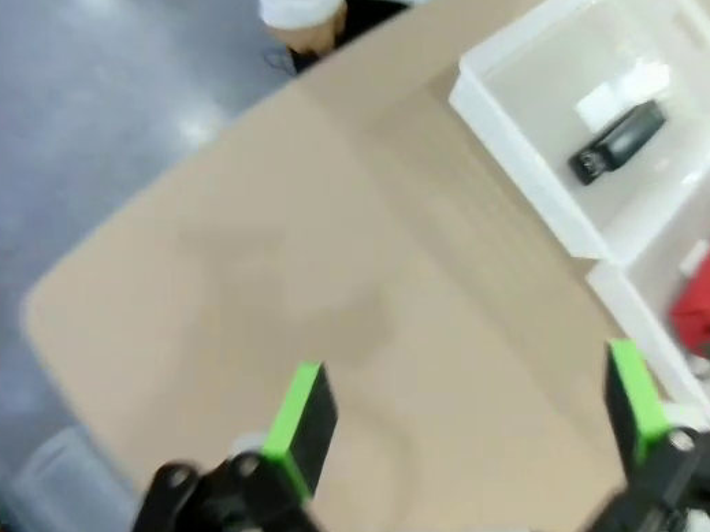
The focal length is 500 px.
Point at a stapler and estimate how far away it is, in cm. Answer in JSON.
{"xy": [617, 141], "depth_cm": 44.0}
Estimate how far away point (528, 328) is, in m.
0.435
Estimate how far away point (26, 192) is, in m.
1.118
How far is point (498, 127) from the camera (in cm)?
40.4
